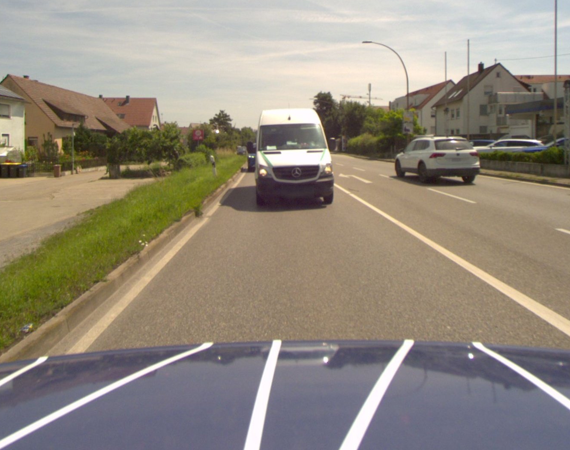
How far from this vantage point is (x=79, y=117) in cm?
4831

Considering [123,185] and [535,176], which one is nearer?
[535,176]

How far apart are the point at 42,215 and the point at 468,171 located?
13.3 meters

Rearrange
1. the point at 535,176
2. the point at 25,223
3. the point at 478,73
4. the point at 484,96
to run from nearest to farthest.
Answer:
the point at 25,223 < the point at 535,176 < the point at 484,96 < the point at 478,73

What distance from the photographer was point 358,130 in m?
69.0

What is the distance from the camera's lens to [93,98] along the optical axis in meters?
60.5

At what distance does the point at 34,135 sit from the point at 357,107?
4908 cm

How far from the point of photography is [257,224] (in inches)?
325

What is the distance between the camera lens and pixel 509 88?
49.2 metres

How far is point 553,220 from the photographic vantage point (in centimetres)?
818

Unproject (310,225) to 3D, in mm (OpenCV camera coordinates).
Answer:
(518, -43, 8144)

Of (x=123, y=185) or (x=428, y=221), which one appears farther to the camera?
(x=123, y=185)

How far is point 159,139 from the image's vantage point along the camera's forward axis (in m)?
27.0

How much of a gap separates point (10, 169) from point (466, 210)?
30471 millimetres

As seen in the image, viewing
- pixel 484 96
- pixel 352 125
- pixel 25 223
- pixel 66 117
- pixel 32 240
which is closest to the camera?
pixel 32 240

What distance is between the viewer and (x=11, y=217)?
12351 millimetres

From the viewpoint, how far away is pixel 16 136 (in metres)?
36.3

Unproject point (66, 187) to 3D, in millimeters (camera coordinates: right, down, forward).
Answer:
(-12360, -2166, 21883)

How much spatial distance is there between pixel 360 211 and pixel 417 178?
6.59 m

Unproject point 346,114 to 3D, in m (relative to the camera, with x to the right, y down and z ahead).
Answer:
(11.14, -19.74, 67.53)

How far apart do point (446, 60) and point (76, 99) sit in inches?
2025

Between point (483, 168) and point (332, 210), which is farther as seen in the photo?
point (483, 168)

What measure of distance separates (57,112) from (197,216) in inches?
1821
